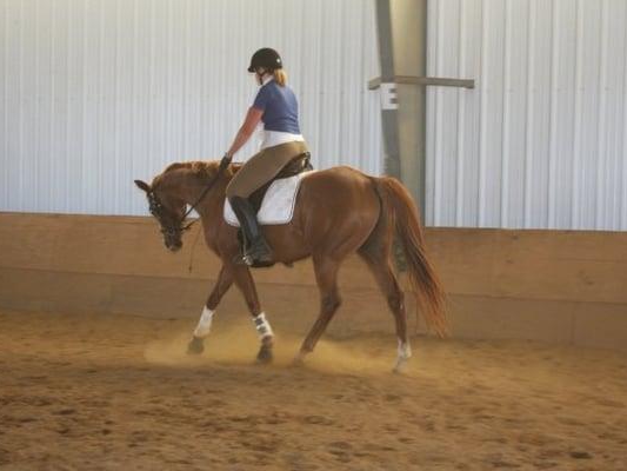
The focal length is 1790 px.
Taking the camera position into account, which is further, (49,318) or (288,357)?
(49,318)

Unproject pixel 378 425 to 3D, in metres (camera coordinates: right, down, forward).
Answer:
(0.37, 1.08, 10.16)

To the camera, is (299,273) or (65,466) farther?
(299,273)

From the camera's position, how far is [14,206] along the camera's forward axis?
24.2 m

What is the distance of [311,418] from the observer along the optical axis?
10438 mm

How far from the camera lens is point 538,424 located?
10.4 m

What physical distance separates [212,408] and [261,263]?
3648mm

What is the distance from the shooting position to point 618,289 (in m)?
15.7

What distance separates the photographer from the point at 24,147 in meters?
24.0

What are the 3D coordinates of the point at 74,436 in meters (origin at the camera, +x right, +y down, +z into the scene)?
(-1.25, 1.05, 9.39)

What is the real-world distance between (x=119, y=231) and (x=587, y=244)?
647cm

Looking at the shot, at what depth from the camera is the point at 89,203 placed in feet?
75.6

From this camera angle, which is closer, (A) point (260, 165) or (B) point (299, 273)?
(A) point (260, 165)

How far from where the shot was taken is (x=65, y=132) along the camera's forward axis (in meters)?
23.4

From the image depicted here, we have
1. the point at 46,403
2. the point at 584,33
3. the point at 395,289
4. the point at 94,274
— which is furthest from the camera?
the point at 94,274

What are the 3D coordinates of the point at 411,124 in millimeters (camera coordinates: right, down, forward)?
(984, -1120, 18034)

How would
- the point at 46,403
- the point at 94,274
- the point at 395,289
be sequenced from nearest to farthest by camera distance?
1. the point at 46,403
2. the point at 395,289
3. the point at 94,274

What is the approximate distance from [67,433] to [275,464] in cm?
152

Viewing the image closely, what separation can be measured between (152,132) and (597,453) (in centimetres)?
1380

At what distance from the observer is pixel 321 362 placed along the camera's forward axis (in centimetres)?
1459

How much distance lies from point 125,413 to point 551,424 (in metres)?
2.48

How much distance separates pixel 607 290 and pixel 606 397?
3.67 m

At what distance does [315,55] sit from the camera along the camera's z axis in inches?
789
